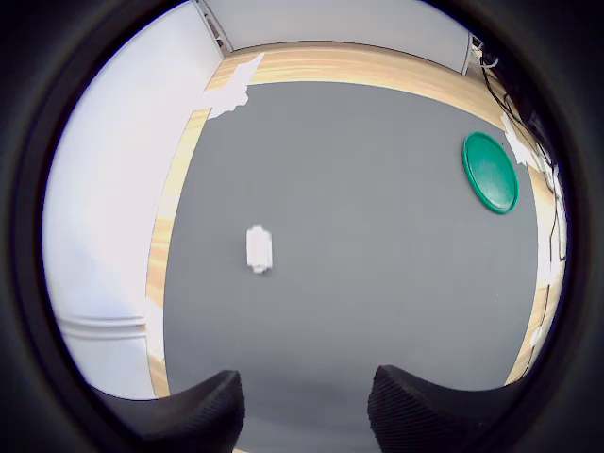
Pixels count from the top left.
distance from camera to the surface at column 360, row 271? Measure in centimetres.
18.5
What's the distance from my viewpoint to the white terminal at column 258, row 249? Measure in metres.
0.179
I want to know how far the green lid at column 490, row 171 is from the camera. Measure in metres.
0.179
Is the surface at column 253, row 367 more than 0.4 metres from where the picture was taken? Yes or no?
no
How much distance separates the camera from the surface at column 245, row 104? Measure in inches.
9.2
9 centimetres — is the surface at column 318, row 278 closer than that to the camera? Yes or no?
no
